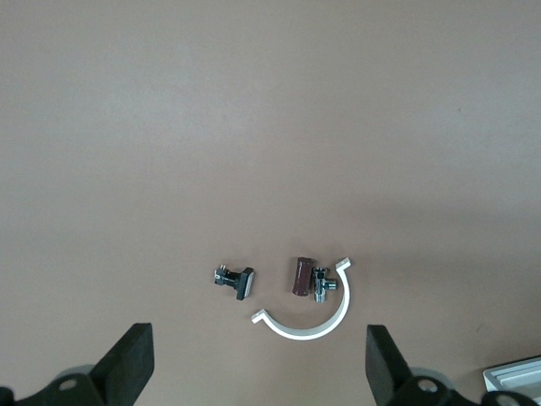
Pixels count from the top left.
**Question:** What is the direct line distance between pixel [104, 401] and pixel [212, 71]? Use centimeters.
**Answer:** 57.0

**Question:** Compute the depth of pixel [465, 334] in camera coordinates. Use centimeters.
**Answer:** 63.0

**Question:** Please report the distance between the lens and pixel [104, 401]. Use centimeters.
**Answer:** 9.1

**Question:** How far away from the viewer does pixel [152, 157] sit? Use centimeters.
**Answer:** 61.8

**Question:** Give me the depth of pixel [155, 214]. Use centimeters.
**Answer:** 63.2

